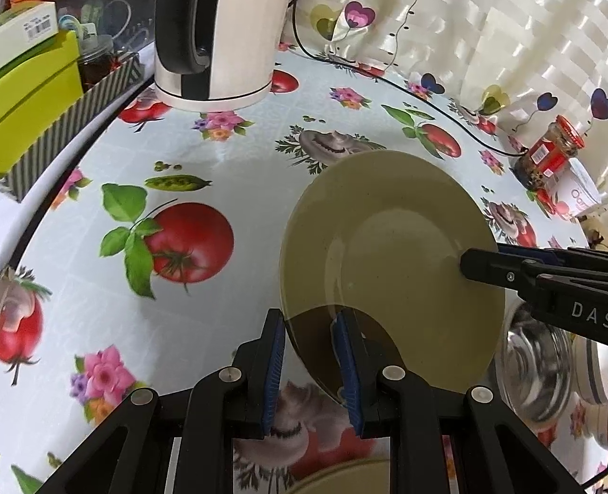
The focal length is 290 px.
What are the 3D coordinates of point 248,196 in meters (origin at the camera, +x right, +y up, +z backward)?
(-0.045, 0.040, -0.232)

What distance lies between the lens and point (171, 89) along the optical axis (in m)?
0.248

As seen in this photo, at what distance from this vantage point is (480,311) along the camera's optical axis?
0.523 feet

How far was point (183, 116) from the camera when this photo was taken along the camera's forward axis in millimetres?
262

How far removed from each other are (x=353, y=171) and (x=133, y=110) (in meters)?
0.256

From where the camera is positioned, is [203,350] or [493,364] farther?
[493,364]

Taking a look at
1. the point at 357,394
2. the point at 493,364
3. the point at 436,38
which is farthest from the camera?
the point at 436,38

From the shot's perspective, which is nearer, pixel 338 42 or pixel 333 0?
pixel 333 0

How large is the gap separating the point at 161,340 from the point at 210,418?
0.126m

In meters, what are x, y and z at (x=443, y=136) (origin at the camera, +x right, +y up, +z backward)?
(0.200, 0.158, -0.367)

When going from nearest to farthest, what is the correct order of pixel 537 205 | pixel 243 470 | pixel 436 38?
1. pixel 243 470
2. pixel 436 38
3. pixel 537 205

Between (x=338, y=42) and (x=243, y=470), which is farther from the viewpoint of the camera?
(x=338, y=42)

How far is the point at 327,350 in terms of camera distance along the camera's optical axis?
121 millimetres

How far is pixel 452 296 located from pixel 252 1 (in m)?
0.282

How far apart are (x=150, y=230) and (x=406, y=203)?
179mm

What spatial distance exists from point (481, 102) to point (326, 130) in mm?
349

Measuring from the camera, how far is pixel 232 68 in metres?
0.240

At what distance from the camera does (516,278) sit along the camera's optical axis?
0.391ft

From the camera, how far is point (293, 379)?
17.3cm

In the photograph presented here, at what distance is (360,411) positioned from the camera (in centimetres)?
6.9

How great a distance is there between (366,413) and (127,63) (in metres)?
0.389

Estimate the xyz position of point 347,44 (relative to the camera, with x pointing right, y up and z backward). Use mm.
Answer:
(70, 329, -390)

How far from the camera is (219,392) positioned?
2.74 inches
